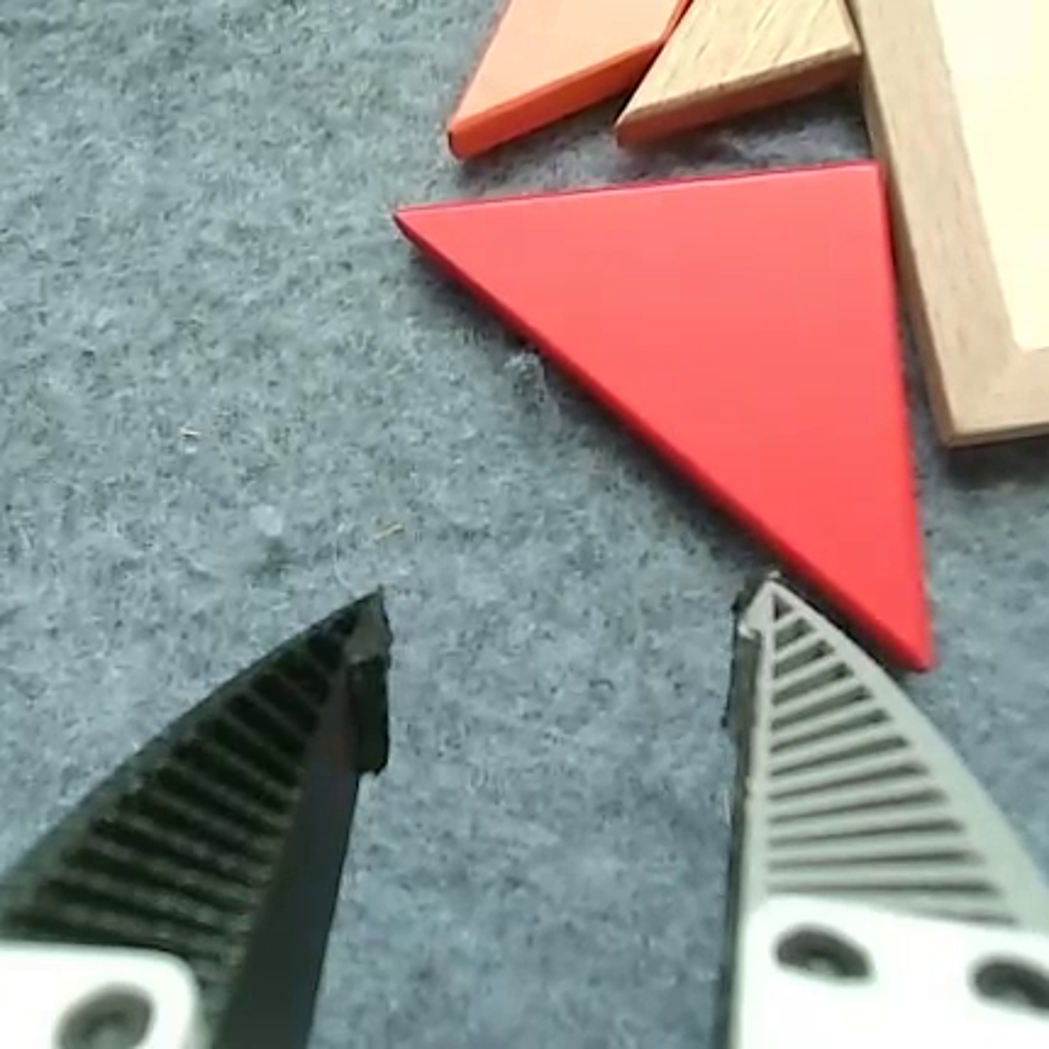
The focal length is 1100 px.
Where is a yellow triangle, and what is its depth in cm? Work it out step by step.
Pixel: (764, 37)
Edges: (696, 0), (828, 84)
Apparent span = sqrt((828 - 696)**2 + (84 - 0)**2) = 156 px
Actual span ~ 2.2 cm
Depth = focal length * actual span / apparent span = 1100 * 2.2 / 156 = 15.5 cm
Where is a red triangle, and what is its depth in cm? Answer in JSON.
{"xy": [720, 306], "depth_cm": 14.8}
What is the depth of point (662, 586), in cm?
15.1
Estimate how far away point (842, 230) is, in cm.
14.6
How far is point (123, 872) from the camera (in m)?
0.087
